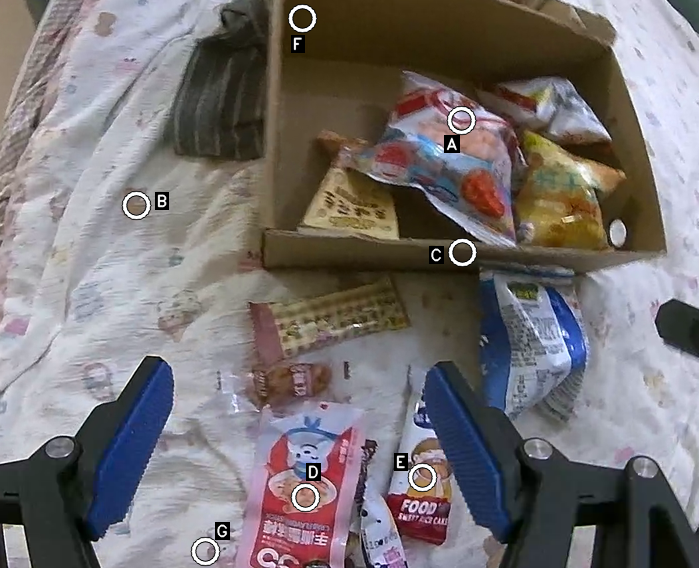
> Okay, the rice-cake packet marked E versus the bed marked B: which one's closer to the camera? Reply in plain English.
The rice-cake packet, I think.
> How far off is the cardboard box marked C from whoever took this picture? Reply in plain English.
203 millimeters.
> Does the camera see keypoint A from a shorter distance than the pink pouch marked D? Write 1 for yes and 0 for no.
0
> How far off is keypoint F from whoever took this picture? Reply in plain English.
Roughly 250 millimeters from the viewpoint.
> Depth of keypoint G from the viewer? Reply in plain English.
The depth is 181 millimeters.
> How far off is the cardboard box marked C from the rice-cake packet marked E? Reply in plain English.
It comes to 125 millimeters.
